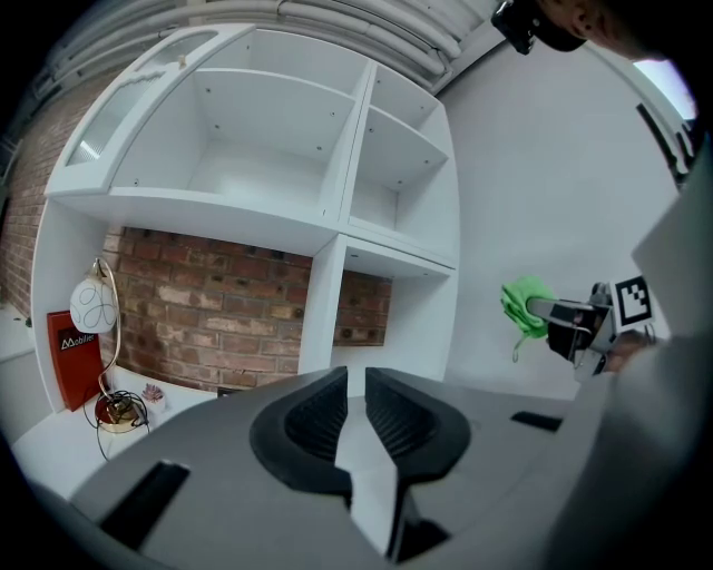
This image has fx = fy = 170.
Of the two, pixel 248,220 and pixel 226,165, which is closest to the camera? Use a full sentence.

The nearer to the camera, of pixel 248,220 and pixel 226,165, is pixel 248,220.

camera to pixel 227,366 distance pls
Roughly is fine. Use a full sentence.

Along the camera's viewing axis, pixel 227,366 is 42 centimetres out.

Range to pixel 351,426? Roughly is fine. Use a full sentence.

From the lens, pixel 351,426 is about 43 centimetres away.

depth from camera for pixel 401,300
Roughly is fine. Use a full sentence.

The scene depth at pixel 401,300 is 51 centimetres.

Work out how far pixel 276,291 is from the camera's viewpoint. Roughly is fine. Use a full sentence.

In this image, the depth of pixel 276,291 is roughly 49 centimetres.

